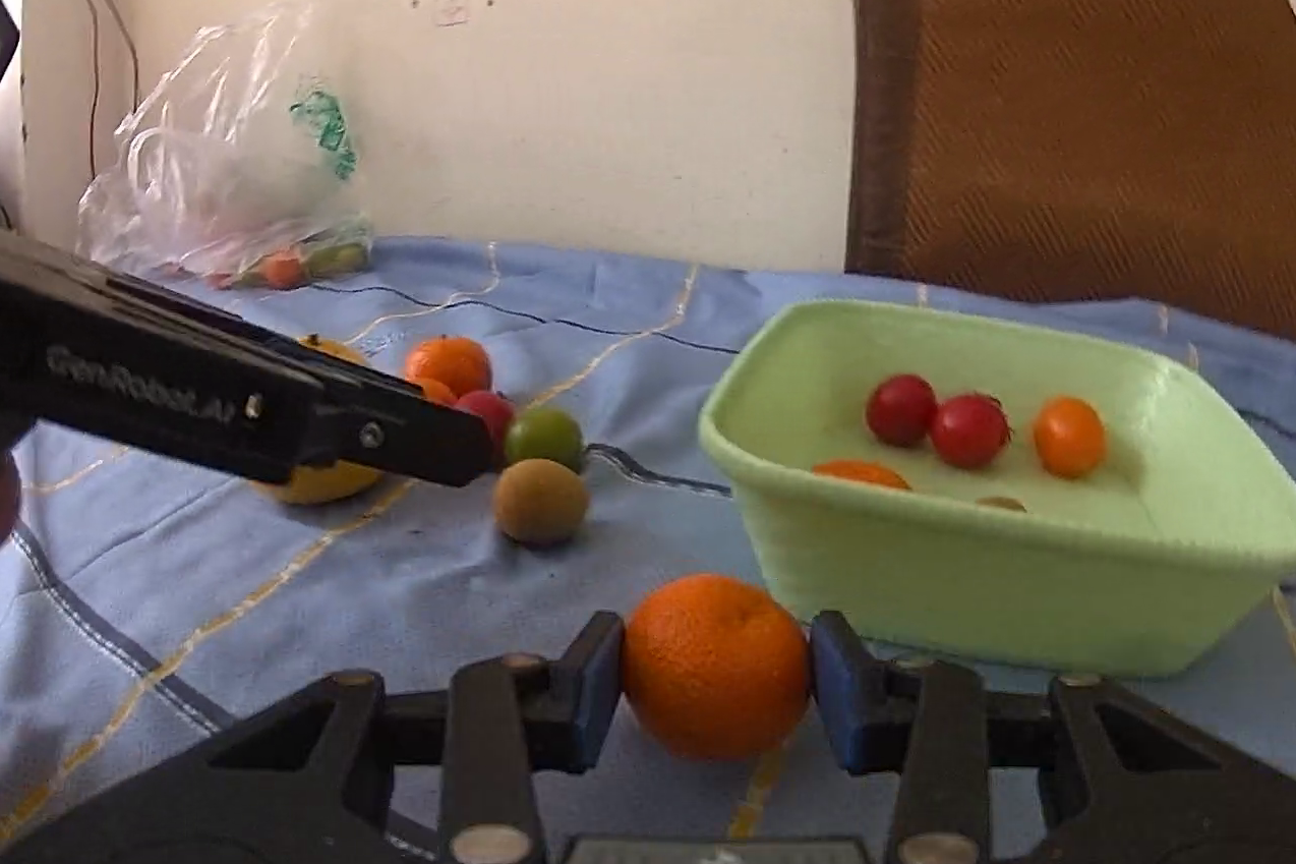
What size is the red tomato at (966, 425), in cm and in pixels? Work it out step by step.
Physical size ≈ 2.9 cm
Opposite edges: (953, 398), (986, 464)
Size in pixels = √((986 - 953)² + (464 - 398)²) = 74 px
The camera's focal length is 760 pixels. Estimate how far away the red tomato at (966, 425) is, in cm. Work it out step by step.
Distance = focal length · physical size / size in pixels = 760 · 2.9 / 74 = 29.8 cm
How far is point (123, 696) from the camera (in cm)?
15.5
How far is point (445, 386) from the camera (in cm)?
30.0
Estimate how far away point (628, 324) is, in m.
0.47
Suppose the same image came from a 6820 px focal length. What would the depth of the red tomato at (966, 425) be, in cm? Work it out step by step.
Distance = focal length · physical size / size in pixels = 6820 · 2.9 / 74 = 267.3 cm
